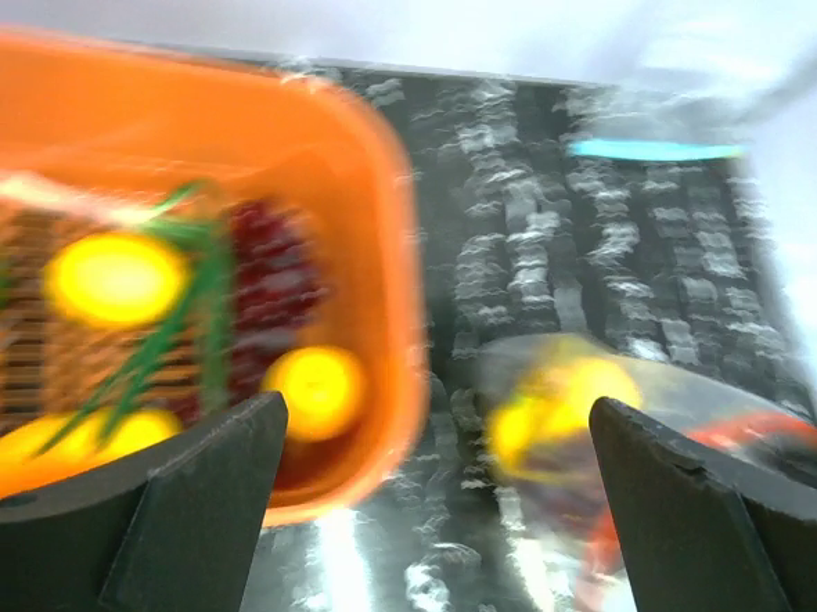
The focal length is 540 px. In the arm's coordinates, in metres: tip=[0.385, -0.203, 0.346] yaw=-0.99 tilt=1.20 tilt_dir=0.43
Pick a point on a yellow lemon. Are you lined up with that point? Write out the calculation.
Yellow lemon: pixel (108, 280)
Spot straight below the gripper: (310, 465)
Error right in the picture ≈ -0.143 m
Error up in the picture ≈ 0.117 m
Picture right, in the arm's axes = (cos(yaw), sin(yaw)) = (cos(-0.99), sin(-0.99)) = (0.549, -0.836)
Picture up, in the arm's axes = (-sin(yaw), cos(yaw)) = (0.836, 0.549)
Move = error right × picture right + error up × picture up = -0.143 × (0.549, -0.836) + 0.117 × (0.836, 0.549) = (0.019, 0.184) m
New position = tip + move = (0.385, -0.203) + (0.019, 0.184) = (0.404, -0.019) m
Distance to move = √(0.019² + 0.184²) = 0.185 m
Lined up (within 0.02 m)? 0.185 ≥ 0.02, so no
